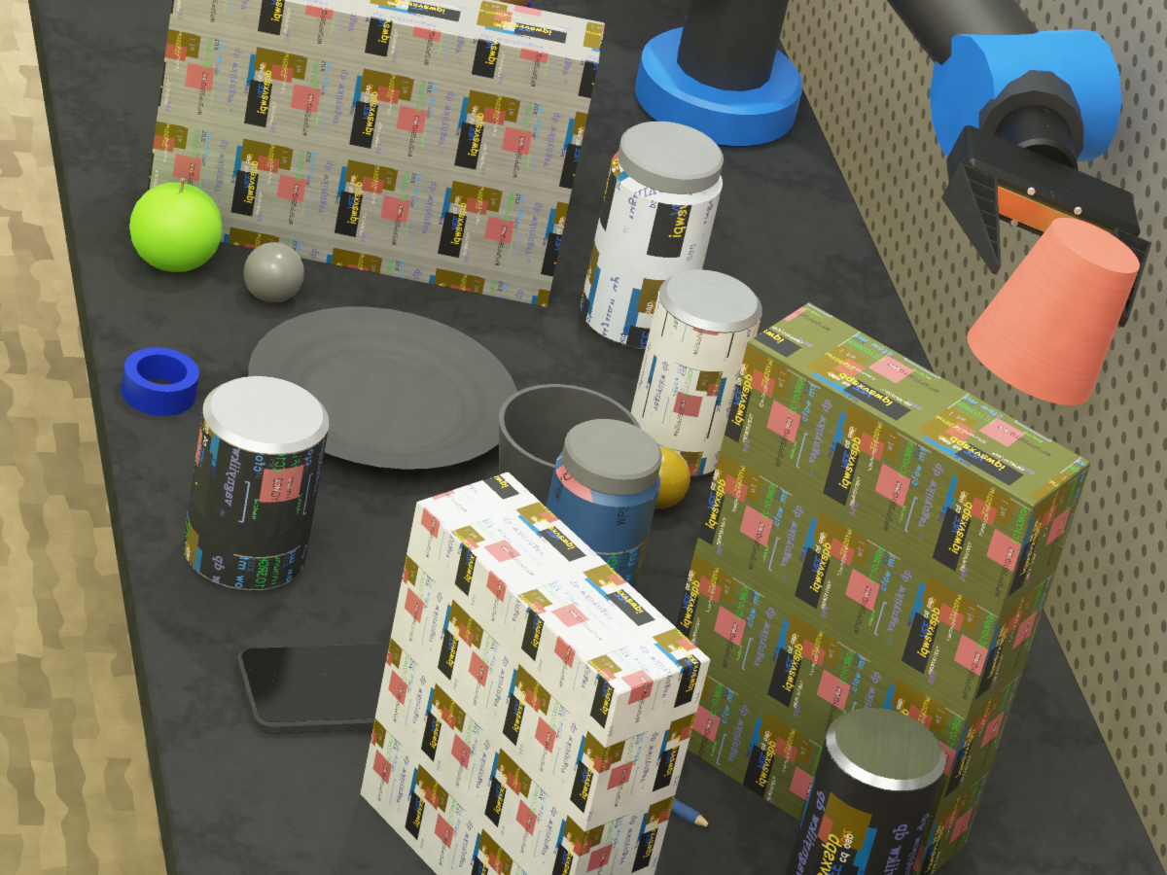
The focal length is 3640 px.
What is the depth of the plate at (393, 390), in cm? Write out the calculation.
Real size ~ 16.3 cm
Opposite edges: (254, 351), (498, 420)
Size in the image = sqrt((498 - 254)**2 + (420 - 351)**2) = 254 px
Distance = focal length * real size / size in the image = 3640 * 16.3 / 254 = 233.6 cm
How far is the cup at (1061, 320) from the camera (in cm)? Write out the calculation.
Real size ~ 11.2 cm
Opposite edges: (1013, 385), (1120, 242)
Size in the image = sqrt((1120 - 1013)**2 + (385 - 242)**2) = 179 px
Distance = focal length * real size / size in the image = 3640 * 11.2 / 179 = 227.8 cm
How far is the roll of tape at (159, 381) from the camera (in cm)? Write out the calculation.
Real size ~ 4.7 cm
Opposite edges: (123, 376), (197, 387)
Size in the image = sqrt((197 - 123)**2 + (387 - 376)**2) = 75 px
Distance = focal length * real size / size in the image = 3640 * 4.7 / 75 = 228.1 cm
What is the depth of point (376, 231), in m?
2.440
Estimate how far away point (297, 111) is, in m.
2.392
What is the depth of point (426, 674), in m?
1.952
